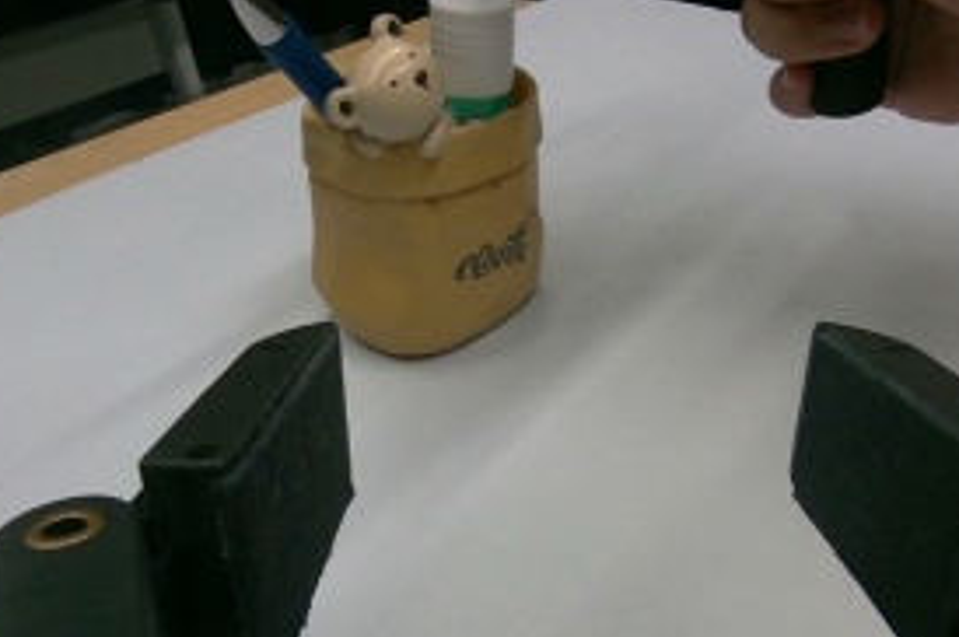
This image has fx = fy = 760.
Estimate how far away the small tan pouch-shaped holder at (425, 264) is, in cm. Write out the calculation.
Real span ≈ 7.4 cm
Opposite edges: (316, 224), (536, 208)
Span in the image = √((536 - 316)² + (224 - 208)²) = 221 px
Depth = focal length × real span / span in the image = 760 × 7.4 / 221 = 25.4 cm
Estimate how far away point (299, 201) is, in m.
0.359
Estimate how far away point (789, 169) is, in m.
0.369
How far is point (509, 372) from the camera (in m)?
0.264
